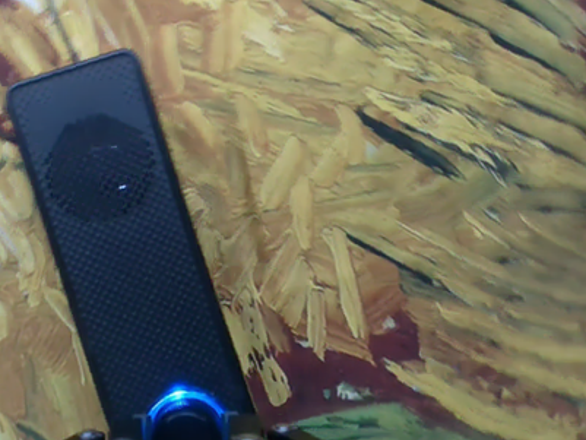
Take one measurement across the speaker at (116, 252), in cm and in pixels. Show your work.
Real span ≈ 5.5 cm
Edge pixels: (59, 271), (191, 228)
Span in pixels = √((191 − 59)² + (271 − 228)²) = 139 px
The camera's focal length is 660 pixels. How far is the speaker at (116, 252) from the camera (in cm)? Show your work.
Depth = focal length × real span ÷ span in pixels = 660 × 5.5 ÷ 139 = 26.1 cm
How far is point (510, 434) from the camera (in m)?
0.33
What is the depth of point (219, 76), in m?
0.33
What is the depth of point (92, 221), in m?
0.26
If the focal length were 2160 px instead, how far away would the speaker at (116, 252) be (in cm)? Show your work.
Depth = focal length × real span ÷ span in pixels = 2160 × 5.5 ÷ 139 = 85.5 cm
